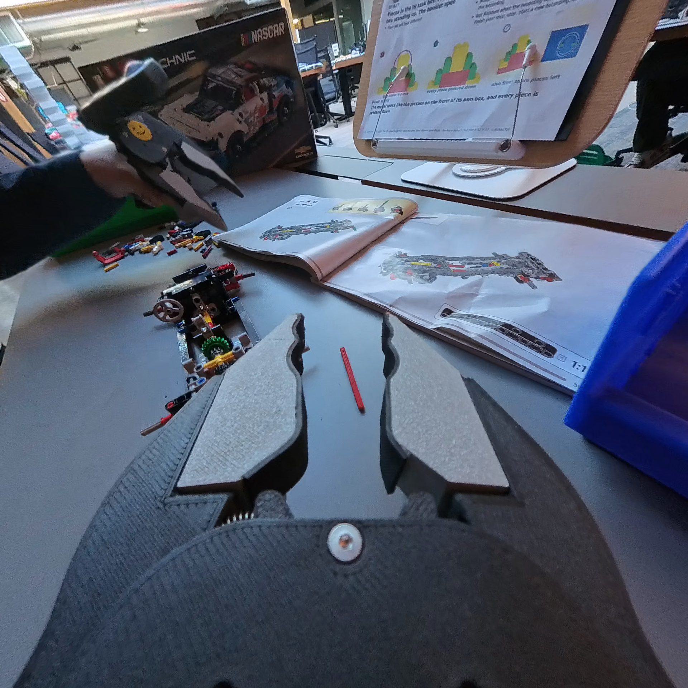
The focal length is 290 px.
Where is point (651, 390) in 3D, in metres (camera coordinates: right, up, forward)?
(0.182, -0.028, 0.171)

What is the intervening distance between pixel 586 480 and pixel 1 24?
8.15 metres

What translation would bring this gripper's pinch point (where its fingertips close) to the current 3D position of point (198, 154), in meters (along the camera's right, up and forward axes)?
(-0.212, 0.262, 0.269)

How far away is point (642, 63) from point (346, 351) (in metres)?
1.72

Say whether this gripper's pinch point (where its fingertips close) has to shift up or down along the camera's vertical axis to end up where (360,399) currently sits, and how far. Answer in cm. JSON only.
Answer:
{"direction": "down", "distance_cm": 5.4}

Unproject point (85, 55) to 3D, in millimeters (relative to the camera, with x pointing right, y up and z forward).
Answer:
(-4284, 4770, 4777)

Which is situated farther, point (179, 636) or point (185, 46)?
point (185, 46)

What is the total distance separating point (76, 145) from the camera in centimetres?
301.5

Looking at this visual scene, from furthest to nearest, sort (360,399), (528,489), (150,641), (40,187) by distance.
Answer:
(40,187) → (360,399) → (528,489) → (150,641)

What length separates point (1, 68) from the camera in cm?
396.6

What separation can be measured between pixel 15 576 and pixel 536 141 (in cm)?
54.7

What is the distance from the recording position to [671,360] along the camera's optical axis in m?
0.18

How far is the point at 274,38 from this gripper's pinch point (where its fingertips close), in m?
0.79

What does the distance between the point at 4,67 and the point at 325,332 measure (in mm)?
7043

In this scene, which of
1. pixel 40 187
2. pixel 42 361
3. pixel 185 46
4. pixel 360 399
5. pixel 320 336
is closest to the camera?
pixel 360 399

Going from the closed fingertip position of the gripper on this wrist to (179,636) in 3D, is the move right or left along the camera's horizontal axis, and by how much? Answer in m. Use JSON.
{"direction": "left", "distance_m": 0.022}

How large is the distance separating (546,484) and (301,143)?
2.879ft

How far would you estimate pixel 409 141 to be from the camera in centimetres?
38.6

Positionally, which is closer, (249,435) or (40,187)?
(249,435)

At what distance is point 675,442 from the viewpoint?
0.11 m

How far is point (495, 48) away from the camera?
0.32m

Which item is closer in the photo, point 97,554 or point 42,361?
point 97,554

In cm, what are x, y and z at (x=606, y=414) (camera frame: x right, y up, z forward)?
(11.5, -3.1, 12.6)

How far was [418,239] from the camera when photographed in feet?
1.14

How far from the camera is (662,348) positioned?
0.19 m

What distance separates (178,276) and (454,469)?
1.199ft

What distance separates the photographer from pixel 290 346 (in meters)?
0.11
